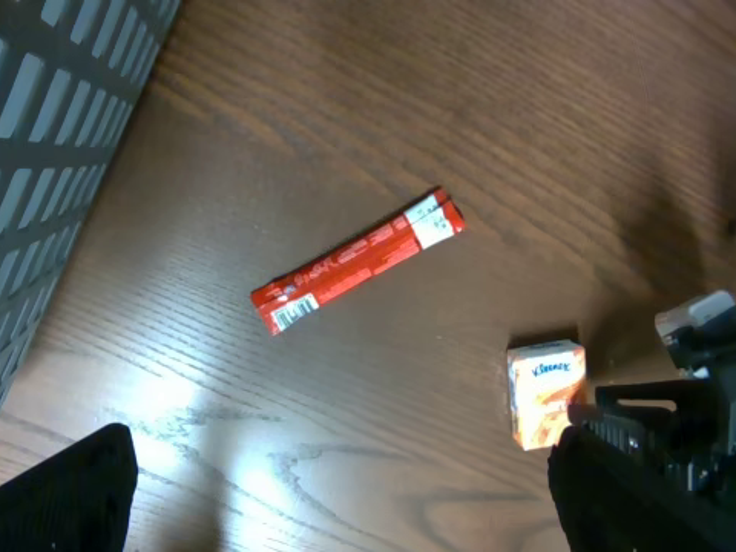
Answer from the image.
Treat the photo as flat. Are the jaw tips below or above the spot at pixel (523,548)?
Above
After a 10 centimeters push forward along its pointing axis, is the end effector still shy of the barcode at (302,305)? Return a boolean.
True
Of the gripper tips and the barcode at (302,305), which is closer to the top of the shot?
The barcode at (302,305)
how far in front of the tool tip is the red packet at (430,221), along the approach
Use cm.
26.4 centimeters
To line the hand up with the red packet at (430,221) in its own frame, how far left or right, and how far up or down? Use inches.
2.5 inches to the right, 1.9 inches down
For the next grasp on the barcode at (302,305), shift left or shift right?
Left
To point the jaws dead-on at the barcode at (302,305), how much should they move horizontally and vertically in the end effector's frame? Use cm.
2.6 centimeters to the left, 10.4 centimeters down
